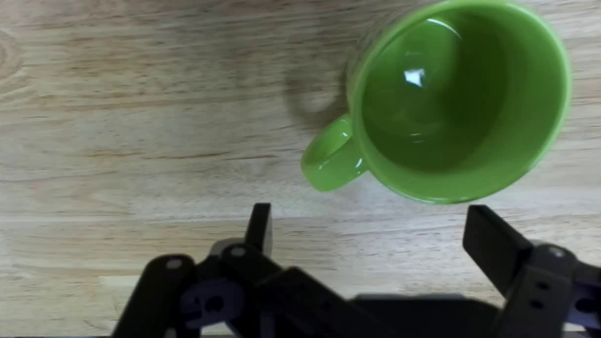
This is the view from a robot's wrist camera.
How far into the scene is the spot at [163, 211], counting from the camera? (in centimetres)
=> 28.6 centimetres
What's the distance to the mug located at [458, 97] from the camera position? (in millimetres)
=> 225 millimetres
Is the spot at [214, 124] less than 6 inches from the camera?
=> no
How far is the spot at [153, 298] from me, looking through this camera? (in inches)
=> 3.7 inches
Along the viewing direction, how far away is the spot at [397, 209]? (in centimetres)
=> 27.1 centimetres
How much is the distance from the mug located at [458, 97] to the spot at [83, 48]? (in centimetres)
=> 24.6 centimetres
